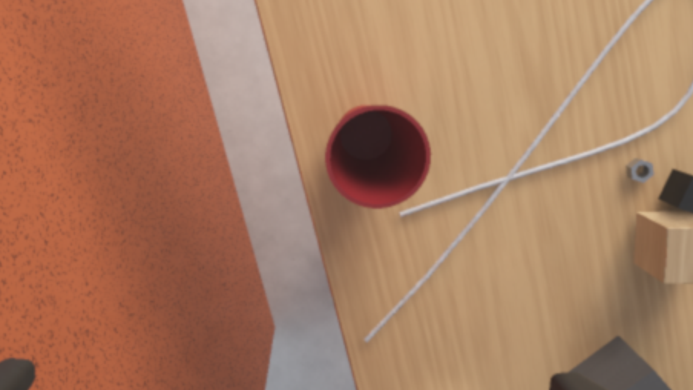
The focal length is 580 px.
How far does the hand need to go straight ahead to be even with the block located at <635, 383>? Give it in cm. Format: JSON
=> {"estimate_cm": 28.7}
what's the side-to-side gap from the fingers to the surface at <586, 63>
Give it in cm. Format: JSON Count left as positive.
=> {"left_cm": -21.9}
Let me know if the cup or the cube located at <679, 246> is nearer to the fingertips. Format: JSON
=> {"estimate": "cup"}
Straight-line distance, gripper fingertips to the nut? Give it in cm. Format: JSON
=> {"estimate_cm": 43.2}
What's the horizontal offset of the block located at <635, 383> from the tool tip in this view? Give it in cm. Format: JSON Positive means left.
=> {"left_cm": -25.0}
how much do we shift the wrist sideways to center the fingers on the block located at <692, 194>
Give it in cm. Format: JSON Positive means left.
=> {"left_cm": -29.1}
